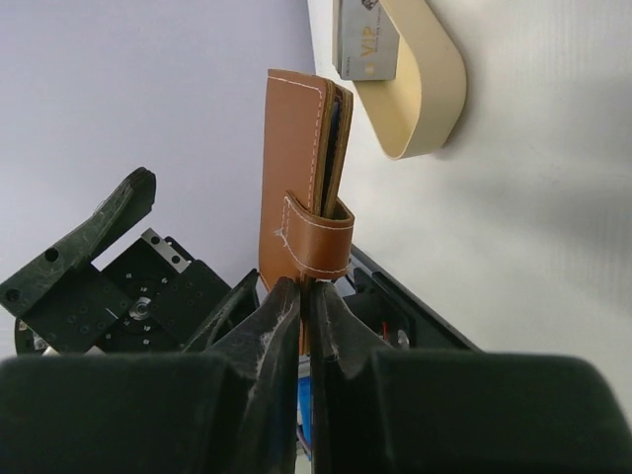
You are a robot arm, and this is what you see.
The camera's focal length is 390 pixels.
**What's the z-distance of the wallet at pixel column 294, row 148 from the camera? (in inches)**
about 5.5 inches

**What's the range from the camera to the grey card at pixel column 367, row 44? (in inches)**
about 14.6 inches

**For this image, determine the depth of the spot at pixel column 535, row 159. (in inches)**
about 9.5 inches

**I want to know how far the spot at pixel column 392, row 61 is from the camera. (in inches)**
about 15.0 inches

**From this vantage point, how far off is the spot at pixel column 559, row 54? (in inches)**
about 8.4 inches

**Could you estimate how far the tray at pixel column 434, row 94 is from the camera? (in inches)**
about 11.0 inches

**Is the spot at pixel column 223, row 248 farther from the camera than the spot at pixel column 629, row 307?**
yes

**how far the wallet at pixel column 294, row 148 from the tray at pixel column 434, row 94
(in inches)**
about 7.2 inches

